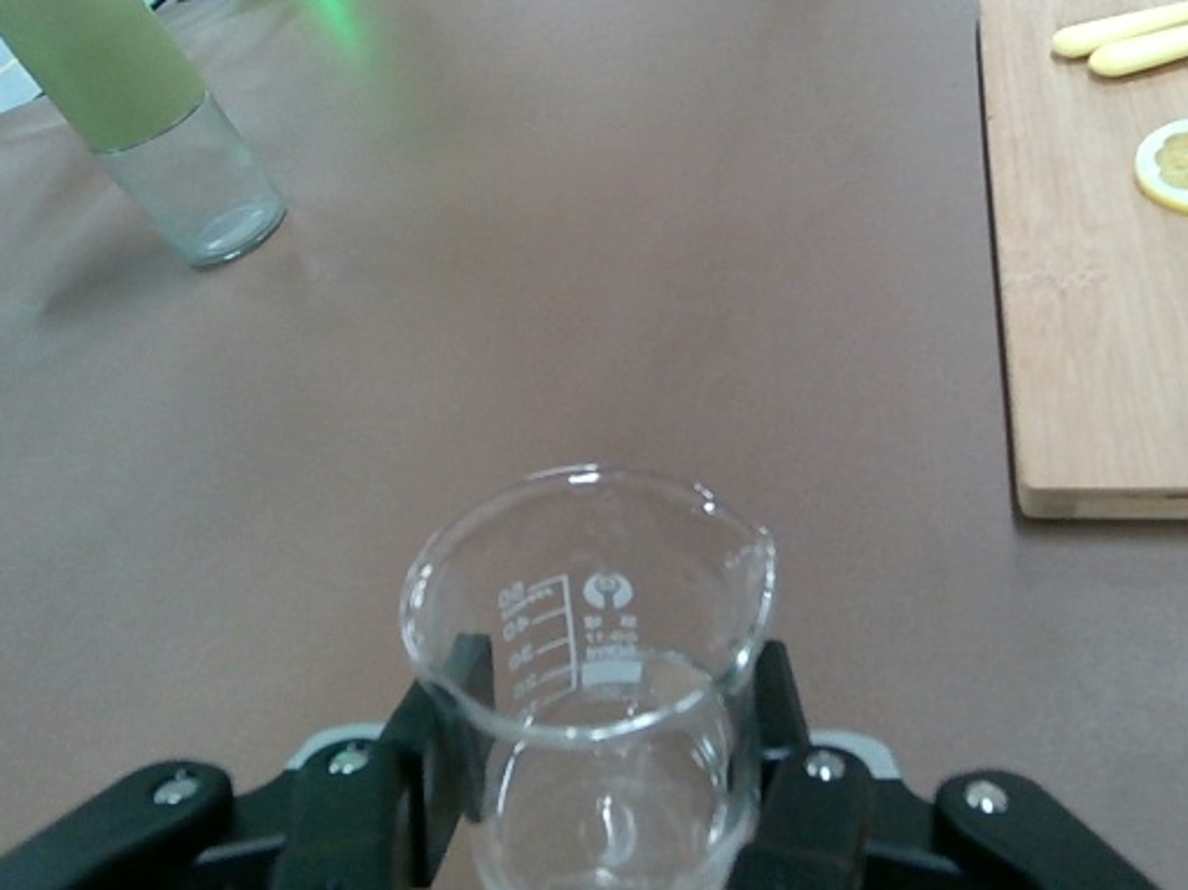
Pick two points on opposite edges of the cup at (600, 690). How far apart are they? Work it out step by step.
Actual span ≈ 4.9 cm
Opposite edges: (429, 690), (751, 690)
Apparent span = 751 - 429 = 322 px
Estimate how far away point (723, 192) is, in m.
0.443
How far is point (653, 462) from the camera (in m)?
0.336
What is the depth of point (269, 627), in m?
0.331
